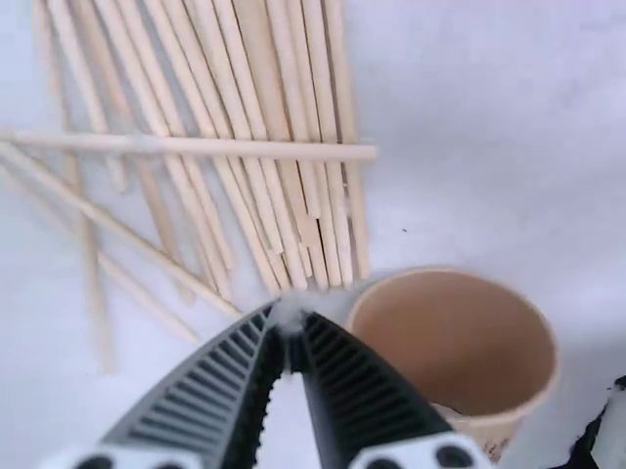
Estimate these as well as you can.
need distance the loose wooden chopsticks @ (263, 147) to point (452, 162)
a. 15 cm
b. 7 cm
Answer: b
Give me the depth of the loose wooden chopsticks @ (263, 147).
a. 11 cm
b. 8 cm
c. 15 cm
Answer: c
Can you tell how far point (92, 206) is from the camera?
a. 18 cm
b. 29 cm
Answer: a
From where this photo was taken, how far away is point (263, 202)?
a. 31 cm
b. 17 cm
c. 9 cm
Answer: b
When you look at this picture and think about how far things are from the camera, which would you say is nearer, point (559, 437) or point (348, 222)?
a. point (559, 437)
b. point (348, 222)
Answer: b
Which is farther away in this picture, point (368, 317) or point (222, 34)?
a. point (222, 34)
b. point (368, 317)
Answer: b
